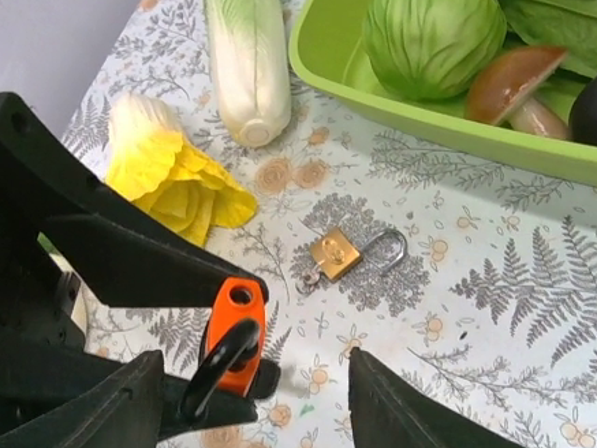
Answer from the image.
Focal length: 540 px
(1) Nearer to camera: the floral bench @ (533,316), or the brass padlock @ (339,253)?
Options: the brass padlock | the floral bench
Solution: the floral bench
